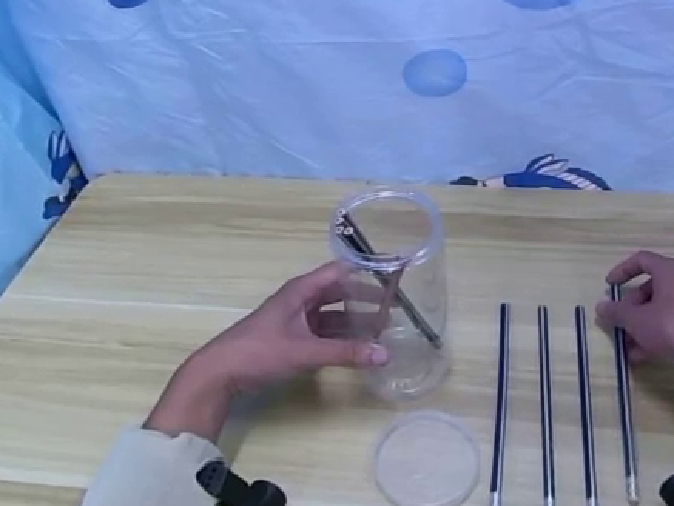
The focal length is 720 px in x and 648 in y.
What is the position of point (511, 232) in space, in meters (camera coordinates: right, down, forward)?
(0.166, -0.022, 0.671)

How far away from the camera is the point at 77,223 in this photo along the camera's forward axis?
0.755m

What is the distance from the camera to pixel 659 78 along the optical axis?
1.881ft

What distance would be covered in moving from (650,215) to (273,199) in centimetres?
37.5

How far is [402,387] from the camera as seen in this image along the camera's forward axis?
1.869ft

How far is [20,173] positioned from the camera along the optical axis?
2.342 feet

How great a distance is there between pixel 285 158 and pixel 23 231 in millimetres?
262

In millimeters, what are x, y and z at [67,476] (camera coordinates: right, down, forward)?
(-190, 174, 569)

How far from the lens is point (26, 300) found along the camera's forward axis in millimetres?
687

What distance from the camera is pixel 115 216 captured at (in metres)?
0.757

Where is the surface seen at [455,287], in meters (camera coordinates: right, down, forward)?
(0.104, 0.033, 0.629)

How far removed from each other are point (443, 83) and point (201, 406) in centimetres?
35.5

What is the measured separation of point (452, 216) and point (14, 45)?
1.580 ft

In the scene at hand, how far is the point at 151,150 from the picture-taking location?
78.5 centimetres

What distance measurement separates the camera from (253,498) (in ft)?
1.617

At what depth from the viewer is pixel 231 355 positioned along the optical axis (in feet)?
1.623
